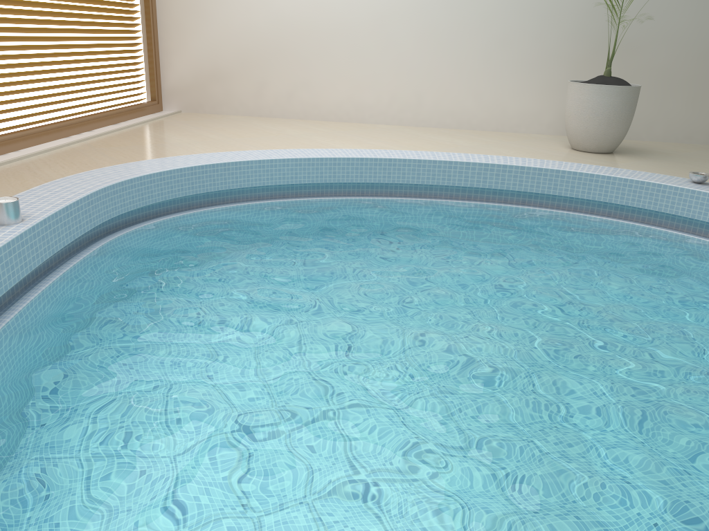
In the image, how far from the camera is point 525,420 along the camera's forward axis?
215 centimetres

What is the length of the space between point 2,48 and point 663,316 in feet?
16.9

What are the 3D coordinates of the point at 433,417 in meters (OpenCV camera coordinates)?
(0.28, 0.53, 2.14)

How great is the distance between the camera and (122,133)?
228 inches

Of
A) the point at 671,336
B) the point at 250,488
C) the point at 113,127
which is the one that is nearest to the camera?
the point at 250,488

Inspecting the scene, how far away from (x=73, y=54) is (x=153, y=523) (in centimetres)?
553

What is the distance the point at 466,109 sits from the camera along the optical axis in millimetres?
7013

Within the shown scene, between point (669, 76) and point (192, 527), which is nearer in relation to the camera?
point (192, 527)

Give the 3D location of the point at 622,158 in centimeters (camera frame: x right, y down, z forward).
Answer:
(250, -100, 574)

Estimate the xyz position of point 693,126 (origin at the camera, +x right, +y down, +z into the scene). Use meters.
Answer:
(3.75, -1.54, 6.79)

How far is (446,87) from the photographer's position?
695 centimetres

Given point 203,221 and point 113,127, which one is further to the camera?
point 113,127

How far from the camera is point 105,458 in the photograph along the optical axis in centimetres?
186

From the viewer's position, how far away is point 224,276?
3.27m

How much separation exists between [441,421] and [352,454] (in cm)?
37

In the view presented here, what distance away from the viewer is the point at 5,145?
469 centimetres

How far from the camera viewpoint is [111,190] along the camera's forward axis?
3.67 meters

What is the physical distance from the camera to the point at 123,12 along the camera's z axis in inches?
268

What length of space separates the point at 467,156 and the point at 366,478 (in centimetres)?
366

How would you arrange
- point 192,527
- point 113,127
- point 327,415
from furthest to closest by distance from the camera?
1. point 113,127
2. point 327,415
3. point 192,527

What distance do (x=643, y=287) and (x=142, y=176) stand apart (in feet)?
10.1

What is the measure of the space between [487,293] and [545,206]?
2.02 meters

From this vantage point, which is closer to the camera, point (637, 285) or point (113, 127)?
point (637, 285)
